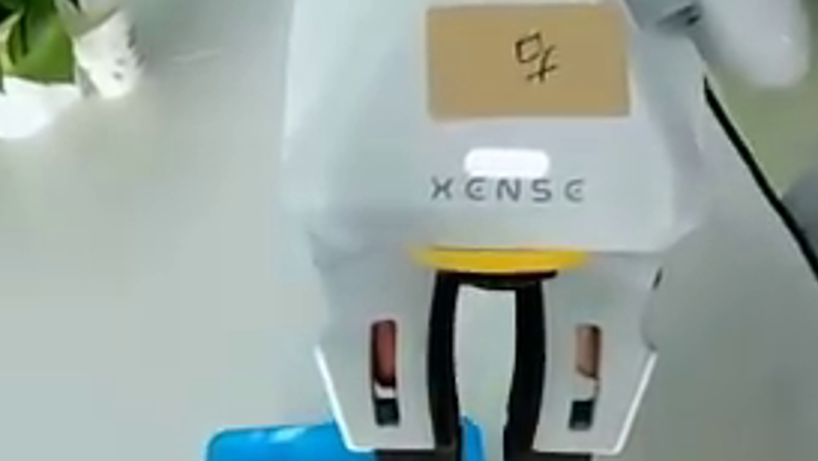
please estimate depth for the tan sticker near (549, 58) About 0.076 m
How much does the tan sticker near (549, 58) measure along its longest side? About 0.025 m
